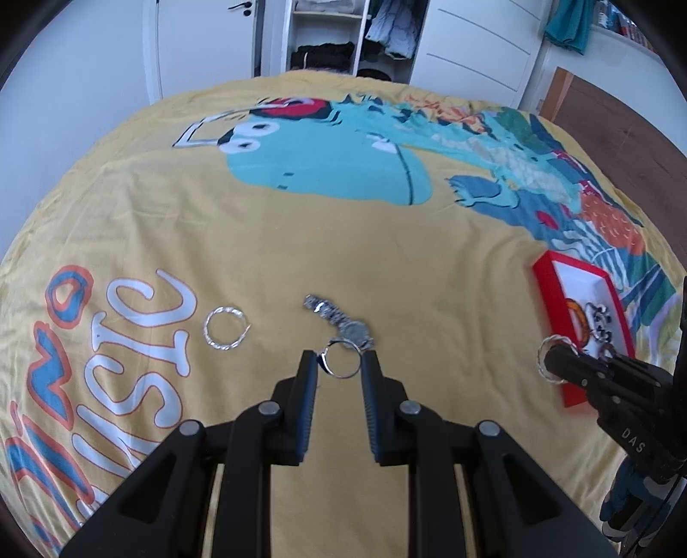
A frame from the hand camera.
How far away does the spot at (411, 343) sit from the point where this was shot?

It's 219 millimetres away.

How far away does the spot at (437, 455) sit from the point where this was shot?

It's 54 millimetres away.

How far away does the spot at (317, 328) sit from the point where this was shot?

It's 218 millimetres away.

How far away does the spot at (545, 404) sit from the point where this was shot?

It's 191 millimetres away.

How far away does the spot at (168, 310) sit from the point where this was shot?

It's 198 millimetres away.

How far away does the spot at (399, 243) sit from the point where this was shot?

It's 278 millimetres away.

